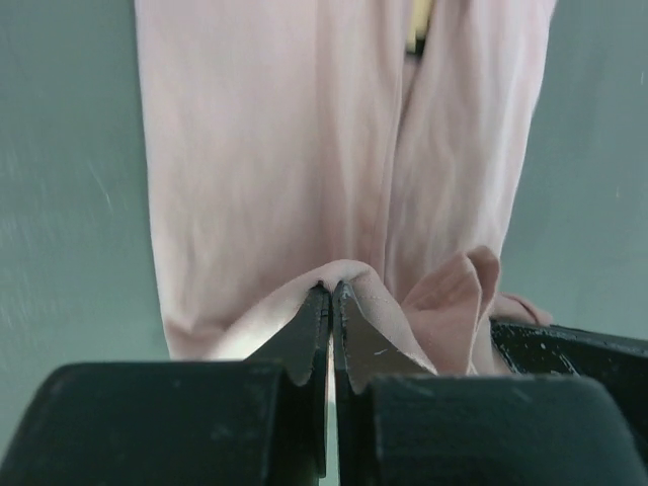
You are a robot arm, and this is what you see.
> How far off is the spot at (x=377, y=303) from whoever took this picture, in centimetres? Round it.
The spot at (x=377, y=303) sits about 17 cm away.
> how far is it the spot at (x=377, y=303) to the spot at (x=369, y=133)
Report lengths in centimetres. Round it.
10 cm
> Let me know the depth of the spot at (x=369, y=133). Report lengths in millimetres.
That's 213 mm.
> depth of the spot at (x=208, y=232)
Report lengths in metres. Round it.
Roughly 0.20 m.
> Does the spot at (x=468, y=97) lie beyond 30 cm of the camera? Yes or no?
No.
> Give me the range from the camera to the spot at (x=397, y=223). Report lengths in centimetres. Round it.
Roughly 24 cm from the viewpoint.
